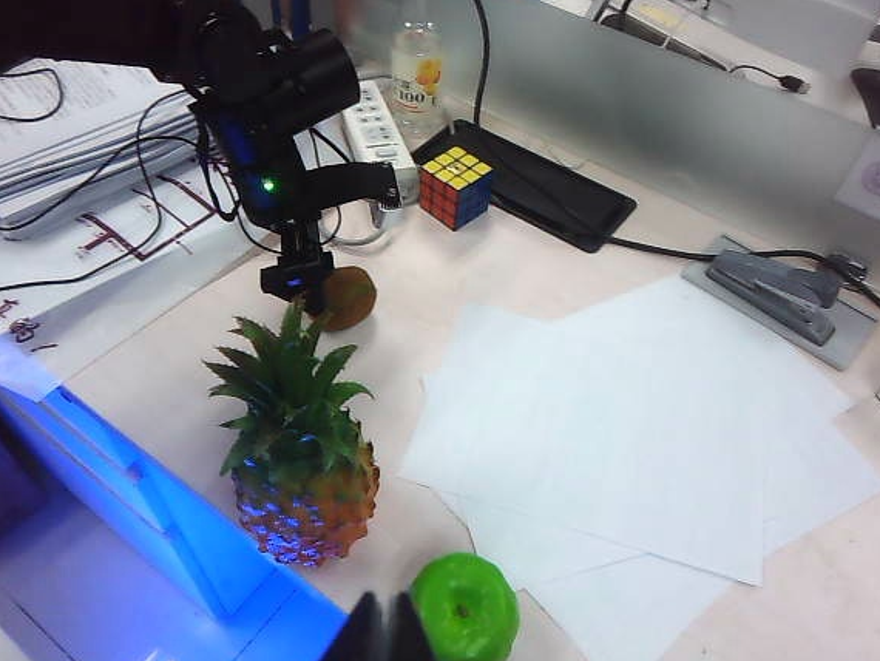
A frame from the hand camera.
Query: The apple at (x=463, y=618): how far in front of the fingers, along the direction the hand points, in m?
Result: 0.233
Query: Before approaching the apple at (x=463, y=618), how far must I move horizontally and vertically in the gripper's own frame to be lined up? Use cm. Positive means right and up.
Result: (1.3, -32.3)
